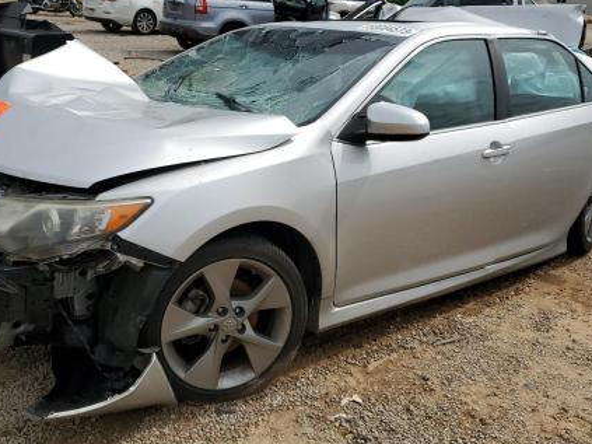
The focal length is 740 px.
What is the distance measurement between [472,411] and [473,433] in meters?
0.17

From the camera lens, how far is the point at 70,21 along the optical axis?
25.6 metres

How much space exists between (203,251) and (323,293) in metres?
0.69

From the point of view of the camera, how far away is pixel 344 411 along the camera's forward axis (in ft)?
10.2

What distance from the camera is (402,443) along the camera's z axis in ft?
9.56

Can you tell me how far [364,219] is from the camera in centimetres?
324

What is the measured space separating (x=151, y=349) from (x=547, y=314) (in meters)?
2.44

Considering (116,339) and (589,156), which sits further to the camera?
(589,156)

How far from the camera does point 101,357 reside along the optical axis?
2.67 metres

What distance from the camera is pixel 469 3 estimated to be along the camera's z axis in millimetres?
18201

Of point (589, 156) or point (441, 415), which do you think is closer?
point (441, 415)

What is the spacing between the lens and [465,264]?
385cm

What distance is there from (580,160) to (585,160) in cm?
7

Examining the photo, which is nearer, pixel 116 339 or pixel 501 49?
pixel 116 339

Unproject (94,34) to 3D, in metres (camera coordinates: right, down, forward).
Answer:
(-5.71, -5.32, 20.93)

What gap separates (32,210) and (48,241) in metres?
0.14

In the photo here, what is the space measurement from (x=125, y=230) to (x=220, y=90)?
136 centimetres

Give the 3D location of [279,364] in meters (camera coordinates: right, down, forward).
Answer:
(-0.07, 0.60, 3.15)

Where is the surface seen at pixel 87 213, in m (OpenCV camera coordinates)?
(-0.71, -0.03, 2.53)

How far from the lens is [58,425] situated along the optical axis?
9.62 ft

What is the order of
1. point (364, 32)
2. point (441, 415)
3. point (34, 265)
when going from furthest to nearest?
1. point (364, 32)
2. point (441, 415)
3. point (34, 265)

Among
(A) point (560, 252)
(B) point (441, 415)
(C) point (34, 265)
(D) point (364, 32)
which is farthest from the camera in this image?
(A) point (560, 252)

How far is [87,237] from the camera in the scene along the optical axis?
8.21 ft
